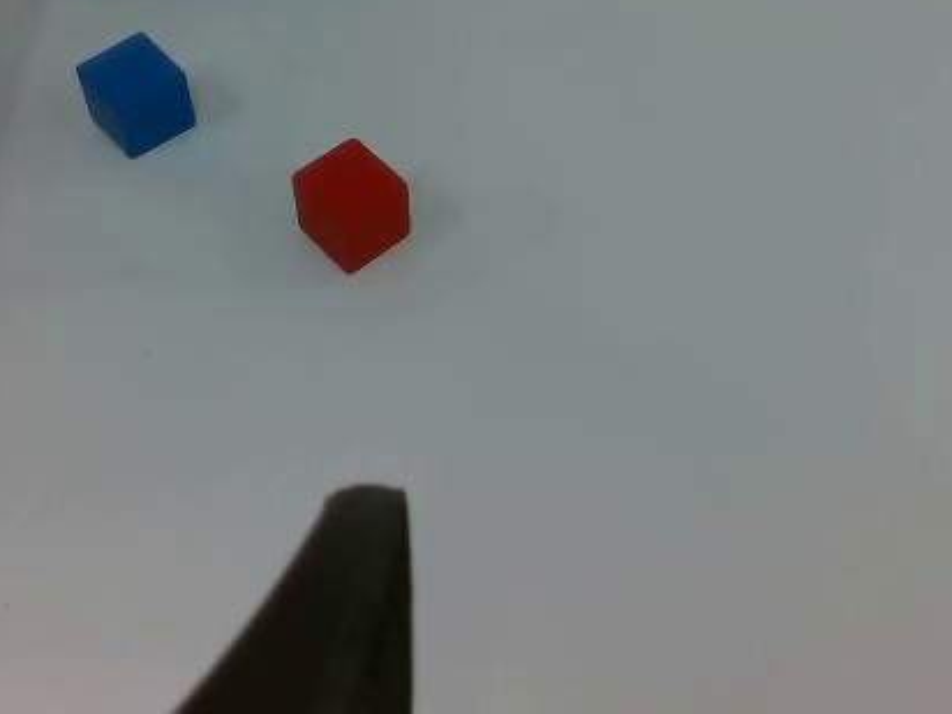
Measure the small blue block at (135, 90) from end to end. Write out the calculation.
Actual size ≈ 4.0 cm
Opposite edges: (112, 46), (163, 142)
Apparent size = sqrt((163 - 112)^2 + (142 - 46)^2) = 109 px
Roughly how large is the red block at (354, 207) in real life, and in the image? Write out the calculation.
Actual size ≈ 3.9 cm
Opposite edges: (322, 158), (383, 250)
Apparent size = sqrt((383 - 322)^2 + (250 - 158)^2) = 110 px
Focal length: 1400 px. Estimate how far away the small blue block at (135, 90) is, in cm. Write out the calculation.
Distance from the camera = focal length * actual size / apparent size = 1400 * 4.0 / 109 = 51.4 cm
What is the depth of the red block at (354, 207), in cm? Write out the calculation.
Distance from the camera = focal length * actual size / apparent size = 1400 * 3.9 / 110 = 49.6 cm
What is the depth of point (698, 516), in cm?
42.4
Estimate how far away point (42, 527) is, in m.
0.429
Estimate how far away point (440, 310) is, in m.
0.476
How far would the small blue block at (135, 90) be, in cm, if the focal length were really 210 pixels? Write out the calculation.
Distance from the camera = focal length * actual size / apparent size = 210 * 4.0 / 109 = 7.7 cm
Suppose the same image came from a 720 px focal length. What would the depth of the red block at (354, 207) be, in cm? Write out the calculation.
Distance from the camera = focal length * actual size / apparent size = 720 * 3.9 / 110 = 25.5 cm
